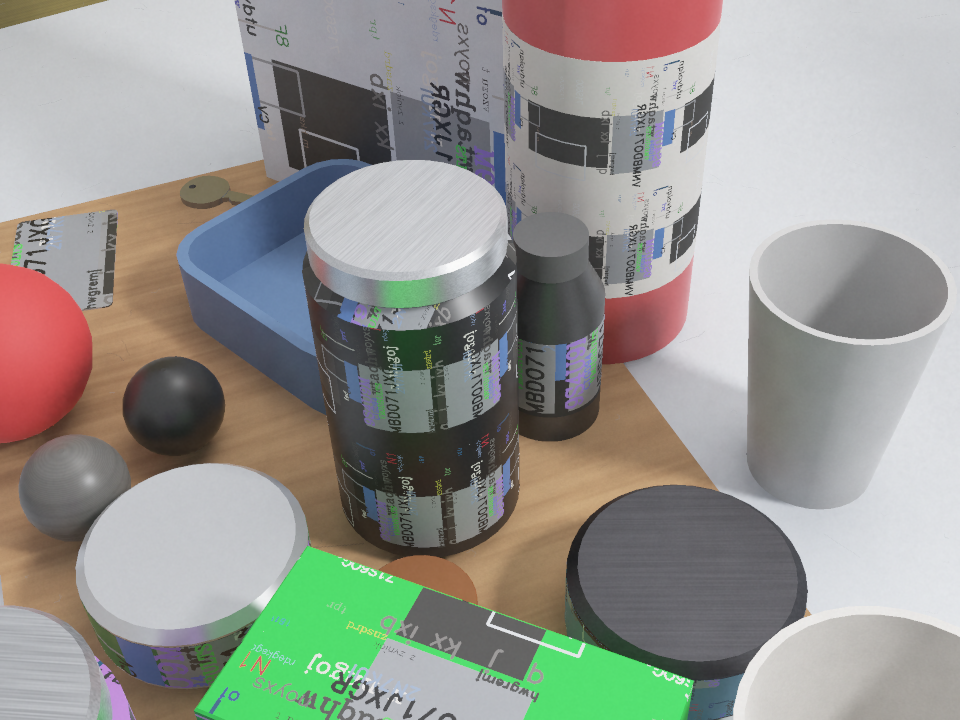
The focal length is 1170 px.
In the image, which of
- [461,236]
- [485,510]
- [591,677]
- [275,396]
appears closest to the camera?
[591,677]

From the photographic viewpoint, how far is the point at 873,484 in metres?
0.489

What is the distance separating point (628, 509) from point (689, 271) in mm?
149

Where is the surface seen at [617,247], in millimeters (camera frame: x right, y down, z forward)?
(59, -48, 499)

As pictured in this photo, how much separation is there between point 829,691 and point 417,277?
0.181 meters

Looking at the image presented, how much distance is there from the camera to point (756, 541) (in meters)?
0.422

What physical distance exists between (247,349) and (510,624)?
0.794 feet

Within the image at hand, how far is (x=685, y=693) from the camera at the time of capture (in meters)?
0.333

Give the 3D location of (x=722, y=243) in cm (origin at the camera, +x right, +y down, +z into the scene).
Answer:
(12.7, -6.1, 61.4)

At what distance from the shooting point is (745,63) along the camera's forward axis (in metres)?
0.754

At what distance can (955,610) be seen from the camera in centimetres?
44.2

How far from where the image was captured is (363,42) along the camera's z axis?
0.564 meters

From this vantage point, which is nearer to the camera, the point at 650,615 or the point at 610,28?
the point at 650,615

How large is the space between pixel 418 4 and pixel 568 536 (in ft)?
0.813

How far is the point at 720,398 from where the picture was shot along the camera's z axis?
0.529 metres

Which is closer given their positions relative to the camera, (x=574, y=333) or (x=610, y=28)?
(x=610, y=28)

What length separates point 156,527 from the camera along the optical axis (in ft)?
1.430

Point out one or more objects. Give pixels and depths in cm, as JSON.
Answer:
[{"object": "cup", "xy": [827, 380], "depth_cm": 42.2}, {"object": "ball", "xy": [173, 406], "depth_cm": 48.2}]
